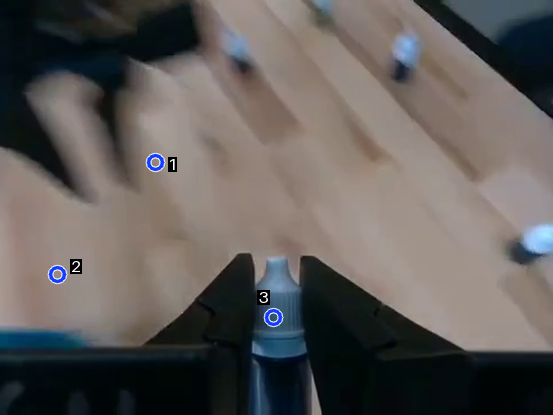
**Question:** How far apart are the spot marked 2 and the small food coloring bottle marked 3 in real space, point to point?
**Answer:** 281 mm.

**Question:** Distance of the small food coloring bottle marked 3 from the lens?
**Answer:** 94 mm.

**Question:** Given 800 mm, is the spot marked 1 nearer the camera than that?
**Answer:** Yes.

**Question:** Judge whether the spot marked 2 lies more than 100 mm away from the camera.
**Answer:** Yes.

